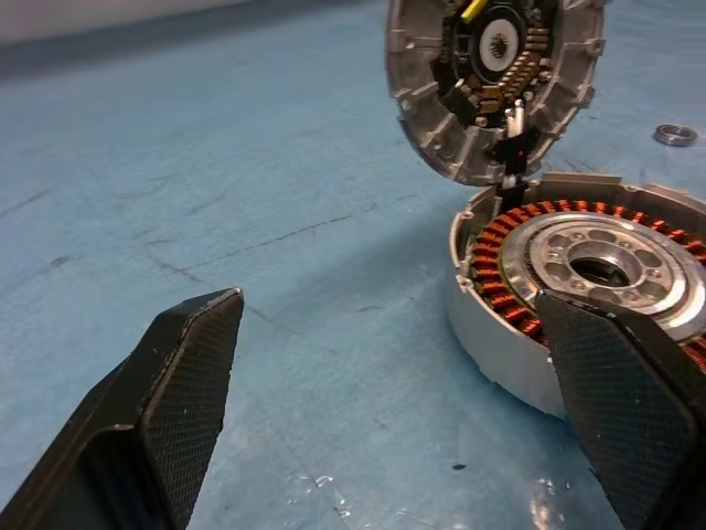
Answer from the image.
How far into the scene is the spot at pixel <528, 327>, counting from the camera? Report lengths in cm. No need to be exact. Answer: About 12 centimetres
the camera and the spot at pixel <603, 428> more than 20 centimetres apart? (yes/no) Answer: No
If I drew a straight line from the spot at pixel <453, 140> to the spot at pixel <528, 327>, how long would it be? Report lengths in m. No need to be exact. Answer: About 0.06 metres
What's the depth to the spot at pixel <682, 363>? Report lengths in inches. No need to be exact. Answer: About 3 inches
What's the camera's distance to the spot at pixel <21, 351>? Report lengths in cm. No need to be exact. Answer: About 15 centimetres
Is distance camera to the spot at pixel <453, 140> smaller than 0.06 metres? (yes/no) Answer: No
